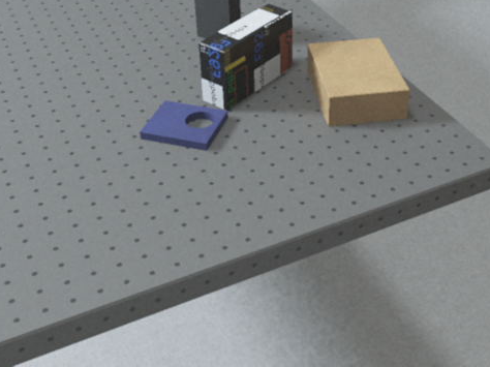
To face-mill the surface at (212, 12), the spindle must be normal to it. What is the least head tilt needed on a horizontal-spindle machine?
0°

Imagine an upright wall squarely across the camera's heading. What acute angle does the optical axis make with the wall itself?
51°

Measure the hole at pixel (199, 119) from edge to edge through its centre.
1.2 inches

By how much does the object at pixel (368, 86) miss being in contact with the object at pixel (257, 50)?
0.8 inches

